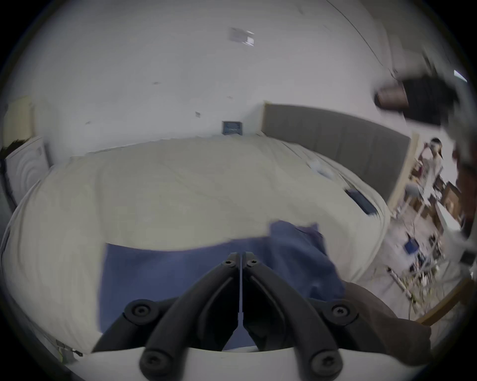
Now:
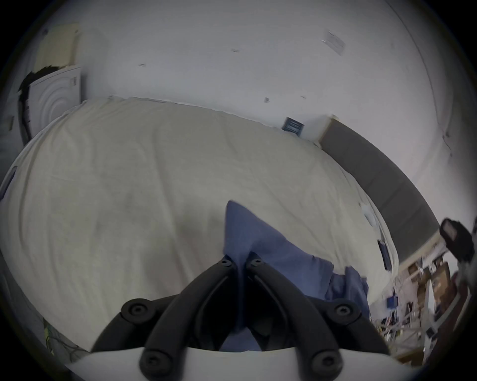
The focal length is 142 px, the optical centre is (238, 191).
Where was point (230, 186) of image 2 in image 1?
[145, 189]
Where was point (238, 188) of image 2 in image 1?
[152, 188]
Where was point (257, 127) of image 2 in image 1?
[192, 140]
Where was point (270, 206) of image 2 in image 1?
[179, 192]
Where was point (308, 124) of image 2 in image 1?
[245, 120]
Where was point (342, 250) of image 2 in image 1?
[277, 210]
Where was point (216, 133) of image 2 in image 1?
[147, 158]
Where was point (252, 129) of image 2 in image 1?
[184, 143]
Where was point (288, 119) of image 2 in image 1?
[223, 123]
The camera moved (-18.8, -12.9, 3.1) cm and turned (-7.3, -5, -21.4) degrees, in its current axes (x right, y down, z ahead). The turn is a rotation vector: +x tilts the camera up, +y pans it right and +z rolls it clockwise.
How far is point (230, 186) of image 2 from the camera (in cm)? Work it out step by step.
Same point in image 1: (145, 189)
Lens distortion: too large to triangulate
Estimated depth ≈ 32.9 cm
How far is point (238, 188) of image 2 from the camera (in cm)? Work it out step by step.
Same point in image 1: (152, 188)
Lens distortion: too large to triangulate
Estimated depth ≈ 33.7 cm
